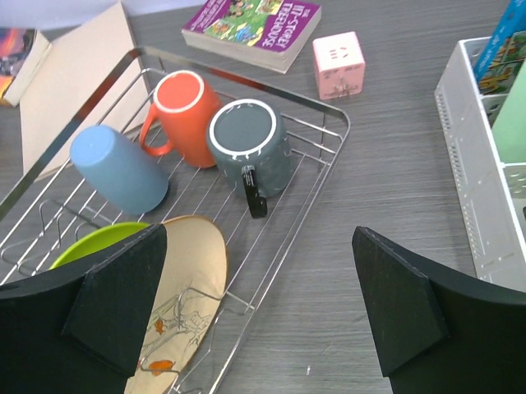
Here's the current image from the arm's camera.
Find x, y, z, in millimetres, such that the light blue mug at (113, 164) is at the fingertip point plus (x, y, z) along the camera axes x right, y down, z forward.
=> (-153, -51, 182)
